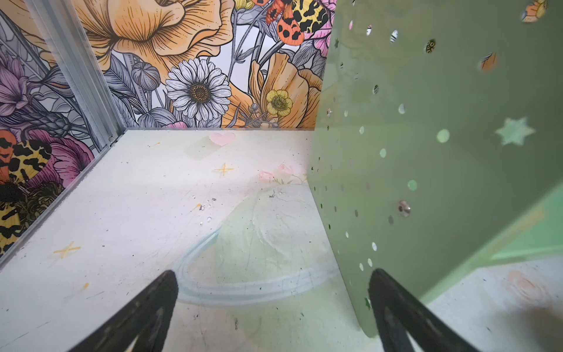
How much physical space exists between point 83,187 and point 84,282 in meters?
0.148

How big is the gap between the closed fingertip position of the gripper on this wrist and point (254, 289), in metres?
0.116

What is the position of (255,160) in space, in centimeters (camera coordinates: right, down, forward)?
(-3.4, -1.5, 35.0)

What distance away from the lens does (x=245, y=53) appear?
1.244 ft

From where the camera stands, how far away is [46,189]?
303mm

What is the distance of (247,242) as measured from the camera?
0.753ft

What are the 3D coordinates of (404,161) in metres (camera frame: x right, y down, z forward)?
(0.077, -0.005, 0.117)

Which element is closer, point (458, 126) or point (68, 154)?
point (458, 126)

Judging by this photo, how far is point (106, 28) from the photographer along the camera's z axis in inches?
13.31

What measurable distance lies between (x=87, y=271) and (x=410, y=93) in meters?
0.307

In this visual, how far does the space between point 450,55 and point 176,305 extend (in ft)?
0.824

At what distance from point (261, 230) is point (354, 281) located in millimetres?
111

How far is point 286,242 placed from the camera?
23.2 cm

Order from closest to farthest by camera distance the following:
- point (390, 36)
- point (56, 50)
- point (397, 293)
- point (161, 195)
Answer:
point (397, 293) → point (390, 36) → point (161, 195) → point (56, 50)

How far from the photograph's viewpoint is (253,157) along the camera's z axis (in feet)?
1.167

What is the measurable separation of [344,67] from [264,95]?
0.271 m

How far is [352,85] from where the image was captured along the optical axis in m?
0.169

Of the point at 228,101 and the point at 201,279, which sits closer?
the point at 201,279

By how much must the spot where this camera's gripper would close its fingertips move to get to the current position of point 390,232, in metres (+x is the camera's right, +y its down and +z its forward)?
(0.078, -0.012, 0.036)

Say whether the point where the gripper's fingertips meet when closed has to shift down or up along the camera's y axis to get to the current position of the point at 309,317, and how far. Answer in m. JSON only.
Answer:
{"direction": "down", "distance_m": 0.073}

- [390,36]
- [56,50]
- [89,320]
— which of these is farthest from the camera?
[56,50]

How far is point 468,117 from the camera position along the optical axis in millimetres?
82

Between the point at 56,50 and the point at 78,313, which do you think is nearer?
the point at 78,313

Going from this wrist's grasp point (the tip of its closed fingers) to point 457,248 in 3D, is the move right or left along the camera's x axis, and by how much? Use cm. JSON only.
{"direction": "right", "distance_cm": 8.3}

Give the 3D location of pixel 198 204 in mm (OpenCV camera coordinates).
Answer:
(-104, 44, 269)

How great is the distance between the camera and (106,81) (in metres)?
0.386
